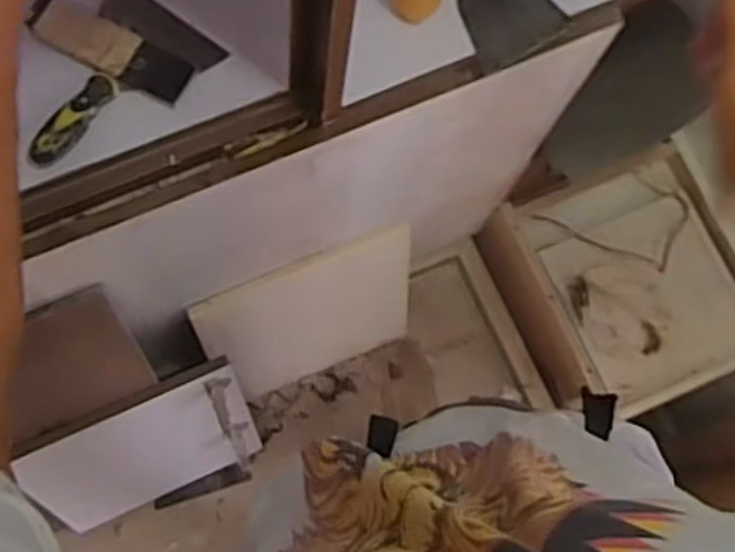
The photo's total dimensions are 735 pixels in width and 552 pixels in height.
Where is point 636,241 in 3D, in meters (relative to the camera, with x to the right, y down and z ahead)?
(0.455, -0.057, 1.495)

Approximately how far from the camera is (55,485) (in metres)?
1.397

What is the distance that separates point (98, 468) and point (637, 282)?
981mm

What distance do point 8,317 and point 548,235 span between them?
119.1 cm

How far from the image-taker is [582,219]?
1.487 m

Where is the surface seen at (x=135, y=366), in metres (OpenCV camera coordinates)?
(-0.313, 0.122, 1.128)

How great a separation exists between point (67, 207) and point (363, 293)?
0.612 metres

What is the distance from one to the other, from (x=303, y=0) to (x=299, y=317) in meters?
0.701

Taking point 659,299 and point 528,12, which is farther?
point 659,299

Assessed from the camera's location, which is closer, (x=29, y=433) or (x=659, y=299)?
(x=29, y=433)

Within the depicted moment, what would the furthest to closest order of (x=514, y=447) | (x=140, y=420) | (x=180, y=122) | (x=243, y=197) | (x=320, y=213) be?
(x=140, y=420), (x=320, y=213), (x=243, y=197), (x=180, y=122), (x=514, y=447)

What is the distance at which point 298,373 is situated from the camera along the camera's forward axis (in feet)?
4.761

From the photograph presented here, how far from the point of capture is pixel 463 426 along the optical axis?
669 millimetres

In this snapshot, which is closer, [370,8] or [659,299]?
[370,8]

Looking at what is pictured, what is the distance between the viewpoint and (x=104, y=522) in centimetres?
144.3

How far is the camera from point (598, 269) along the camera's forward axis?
1.479 meters

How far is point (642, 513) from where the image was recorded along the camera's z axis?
32.9cm

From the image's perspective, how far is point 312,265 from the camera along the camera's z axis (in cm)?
123.8

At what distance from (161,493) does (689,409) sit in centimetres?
118.3

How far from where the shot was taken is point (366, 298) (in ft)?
4.487

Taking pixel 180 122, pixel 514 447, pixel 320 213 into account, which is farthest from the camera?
pixel 320 213

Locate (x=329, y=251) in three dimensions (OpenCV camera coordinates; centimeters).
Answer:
(-5.5, -3.5, 121.7)

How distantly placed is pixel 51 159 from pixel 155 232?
0.561ft
